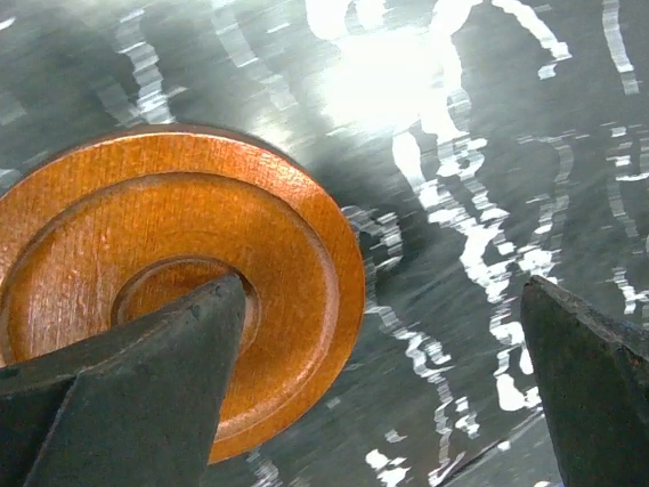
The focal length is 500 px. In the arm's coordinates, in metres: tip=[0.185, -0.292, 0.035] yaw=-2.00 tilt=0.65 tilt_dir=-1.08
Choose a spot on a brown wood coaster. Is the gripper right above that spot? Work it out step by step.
Brown wood coaster: pixel (170, 205)
Where the gripper would land: (371, 274)
Offset right in the picture ≈ -0.055 m
Offset up in the picture ≈ 0.028 m
Picture right, in the arm's axes = (cos(yaw), sin(yaw)) = (cos(-2.00), sin(-2.00)) = (-0.416, -0.909)
Picture up, in the arm's axes = (-sin(yaw), cos(yaw)) = (0.909, -0.416)
Move = offset right × picture right + offset up × picture up = -0.055 × (-0.416, -0.909) + 0.028 × (0.909, -0.416) = (0.048, 0.038) m
Goal = tip + move = (0.185, -0.292) + (0.048, 0.038) = (0.233, -0.254) m
Distance to move = √(0.048² + 0.038²) = 0.061 m
Lined up (within 0.02 m)? 0.061 ≥ 0.02, so no
